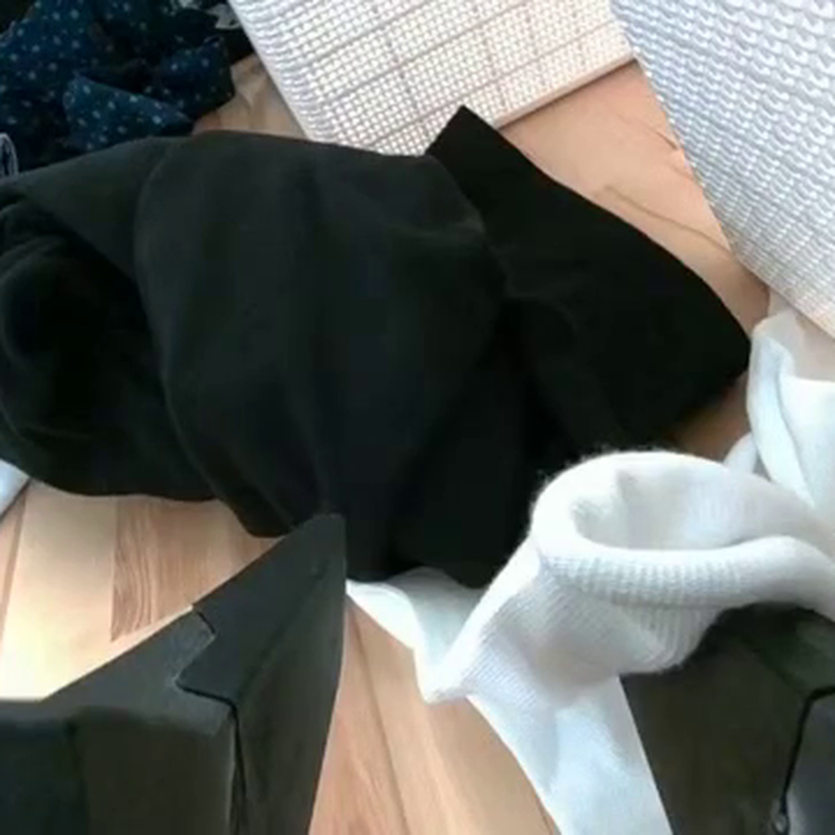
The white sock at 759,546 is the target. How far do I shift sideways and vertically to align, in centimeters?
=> right: 2.3 centimetres; up: 2.1 centimetres
